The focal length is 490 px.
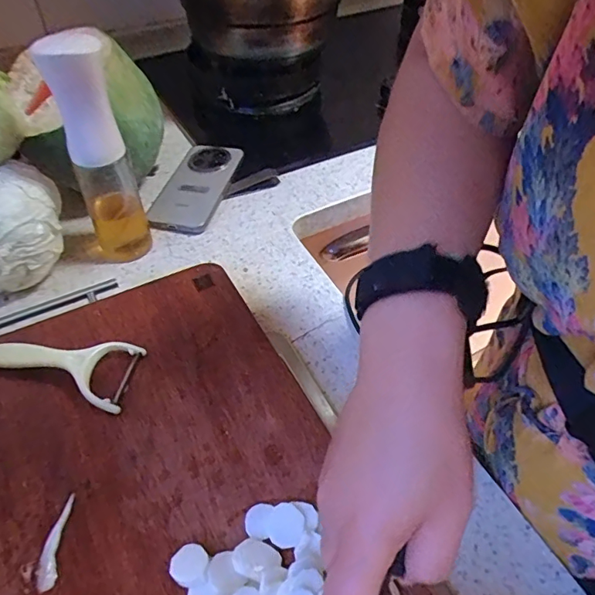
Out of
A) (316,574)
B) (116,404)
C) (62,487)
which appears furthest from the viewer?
(116,404)

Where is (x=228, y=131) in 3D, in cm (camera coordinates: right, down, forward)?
(-10.5, -25.2, 75.1)

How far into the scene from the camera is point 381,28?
3.747 ft

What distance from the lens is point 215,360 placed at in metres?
0.416

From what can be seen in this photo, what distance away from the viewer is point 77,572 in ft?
1.020

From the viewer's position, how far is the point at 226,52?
0.700 metres

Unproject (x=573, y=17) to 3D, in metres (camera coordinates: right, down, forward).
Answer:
(0.106, -0.108, 0.191)

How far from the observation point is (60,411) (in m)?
0.379

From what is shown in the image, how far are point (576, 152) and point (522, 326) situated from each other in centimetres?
16.3

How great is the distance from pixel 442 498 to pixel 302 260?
0.360 metres

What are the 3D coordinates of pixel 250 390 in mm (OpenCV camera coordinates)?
(-38, 75, 397)

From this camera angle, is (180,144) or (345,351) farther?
(180,144)

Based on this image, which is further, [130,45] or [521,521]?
[130,45]

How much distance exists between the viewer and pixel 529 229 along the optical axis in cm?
25.3

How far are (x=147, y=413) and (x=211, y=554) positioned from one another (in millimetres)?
117

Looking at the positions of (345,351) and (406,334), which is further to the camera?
(345,351)

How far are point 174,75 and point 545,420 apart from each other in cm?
77.9

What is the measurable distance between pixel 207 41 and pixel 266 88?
14.6cm

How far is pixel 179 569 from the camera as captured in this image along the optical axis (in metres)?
0.303

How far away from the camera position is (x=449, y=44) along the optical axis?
0.254m

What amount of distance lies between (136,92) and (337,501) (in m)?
0.494

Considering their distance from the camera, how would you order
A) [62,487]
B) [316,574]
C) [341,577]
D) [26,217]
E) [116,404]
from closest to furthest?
[341,577] < [316,574] < [62,487] < [116,404] < [26,217]

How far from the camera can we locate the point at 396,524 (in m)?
0.213
